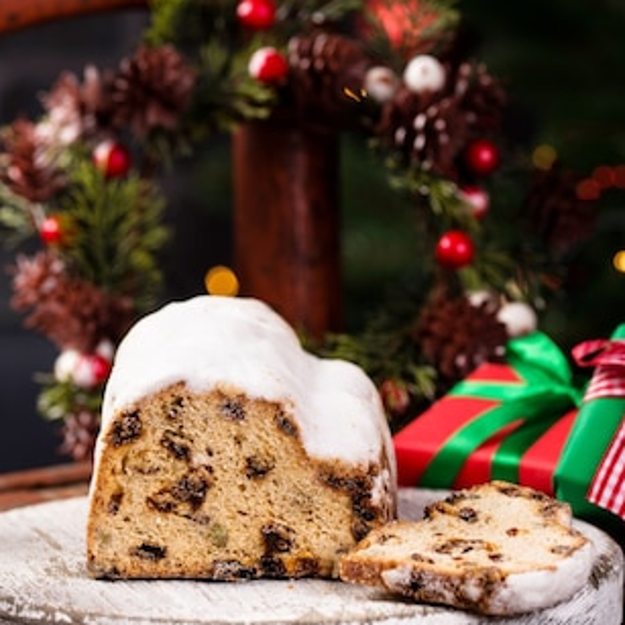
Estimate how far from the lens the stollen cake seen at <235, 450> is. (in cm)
About 100.6 centimeters

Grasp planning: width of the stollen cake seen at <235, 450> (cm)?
About 10.2 centimeters

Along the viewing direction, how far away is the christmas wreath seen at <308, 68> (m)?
About 1.208 meters

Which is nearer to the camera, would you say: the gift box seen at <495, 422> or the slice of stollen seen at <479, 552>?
The slice of stollen

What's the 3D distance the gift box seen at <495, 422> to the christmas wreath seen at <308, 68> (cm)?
About 18.4 centimeters

